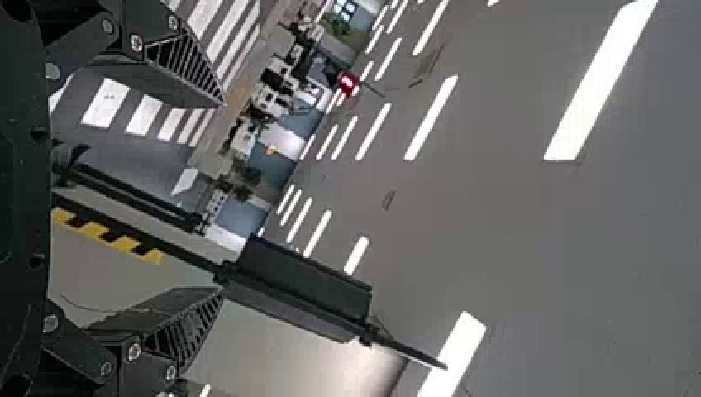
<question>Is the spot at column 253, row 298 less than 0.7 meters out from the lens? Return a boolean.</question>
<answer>false</answer>
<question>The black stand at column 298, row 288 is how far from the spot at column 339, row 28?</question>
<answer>11.59 meters</answer>
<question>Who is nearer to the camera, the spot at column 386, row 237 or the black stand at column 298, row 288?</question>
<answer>the black stand at column 298, row 288</answer>
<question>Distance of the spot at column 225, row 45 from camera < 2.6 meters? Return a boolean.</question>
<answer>false</answer>
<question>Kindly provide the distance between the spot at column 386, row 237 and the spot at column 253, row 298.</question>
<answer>2.59 meters</answer>
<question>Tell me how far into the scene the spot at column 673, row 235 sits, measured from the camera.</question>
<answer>1.55 meters</answer>
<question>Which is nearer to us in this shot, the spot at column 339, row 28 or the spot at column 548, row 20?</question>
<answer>the spot at column 548, row 20</answer>
